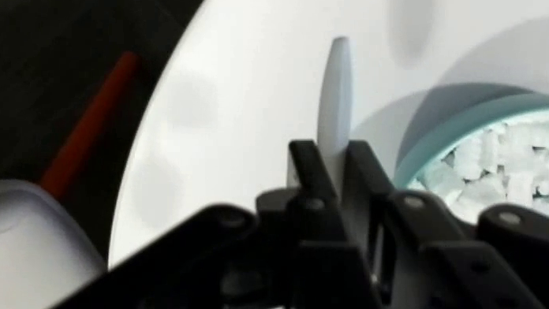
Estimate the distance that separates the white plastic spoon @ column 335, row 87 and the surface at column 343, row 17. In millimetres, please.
approx. 173 mm

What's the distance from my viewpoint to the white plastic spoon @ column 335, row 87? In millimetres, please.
approx. 178 mm

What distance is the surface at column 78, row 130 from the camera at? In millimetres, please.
approx. 912 mm

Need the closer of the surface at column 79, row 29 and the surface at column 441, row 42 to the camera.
the surface at column 441, row 42

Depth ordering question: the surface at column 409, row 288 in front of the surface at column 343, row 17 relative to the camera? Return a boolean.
true

